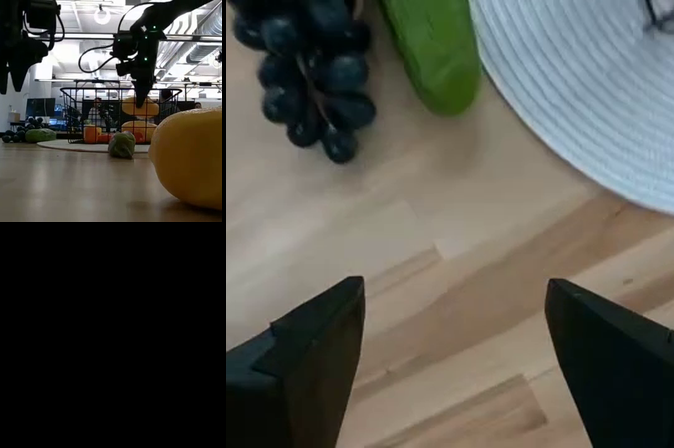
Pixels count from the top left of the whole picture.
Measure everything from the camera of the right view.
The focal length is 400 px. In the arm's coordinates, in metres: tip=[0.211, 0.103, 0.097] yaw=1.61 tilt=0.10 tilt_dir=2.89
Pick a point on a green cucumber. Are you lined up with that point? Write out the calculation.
Green cucumber: at (434, 50)
Spot straight below the gripper: (440, 211)
Offset right in the image ≈ -0.004 m
Offset up in the image ≈ 0.076 m
Image right, in the arm's axes = (cos(yaw), sin(yaw)) = (cos(1.61), sin(1.61)) = (-0.039, 0.999)
Image up, in the arm's axes = (-sin(yaw), cos(yaw)) = (-0.999, -0.039)
Move = offset right × image right + offset up × image up = -0.004 × (-0.039, 0.999) + 0.076 × (-0.999, -0.039) = (-0.076, -0.007) m
Target = tip + move = (0.211, 0.103) + (-0.076, -0.007) = (0.135, 0.096) m
Length of the move = √((-0.076)² + (-0.007)²) = 0.076 m
Lined up (within 0.02 m)? 0.076 ≥ 0.02, so no
